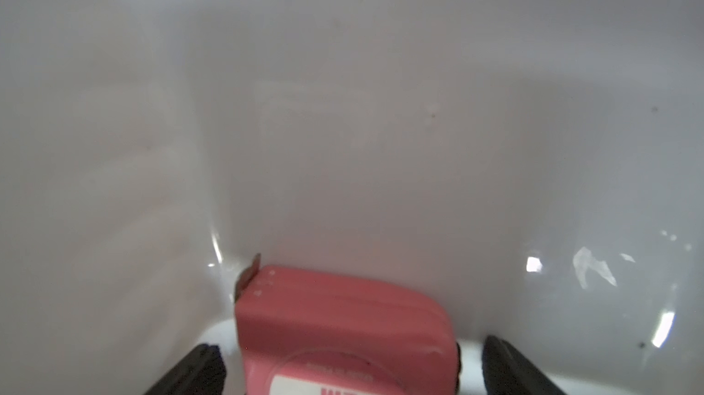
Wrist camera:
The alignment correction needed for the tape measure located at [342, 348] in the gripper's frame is 3 mm left and 17 mm up.
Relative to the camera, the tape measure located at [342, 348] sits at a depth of 79 mm.
